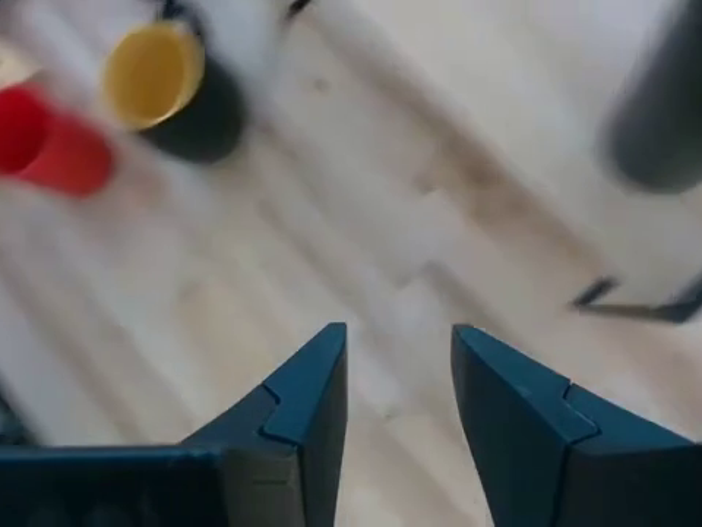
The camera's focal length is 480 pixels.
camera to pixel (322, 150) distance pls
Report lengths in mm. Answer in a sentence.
Looking through the camera, pixel (322, 150) is about 456 mm away.
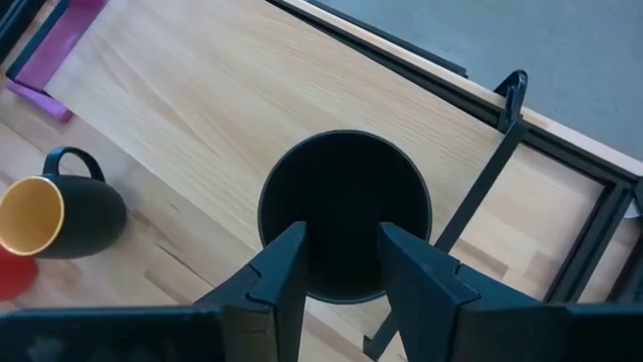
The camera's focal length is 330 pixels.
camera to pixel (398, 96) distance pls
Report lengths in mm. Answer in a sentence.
Looking through the camera, pixel (398, 96) is about 279 mm away.
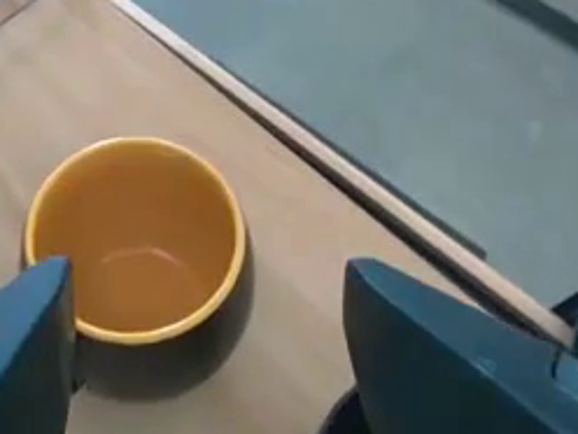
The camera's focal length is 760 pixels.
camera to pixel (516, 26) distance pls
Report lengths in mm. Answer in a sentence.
Looking through the camera, pixel (516, 26) is about 1831 mm away.
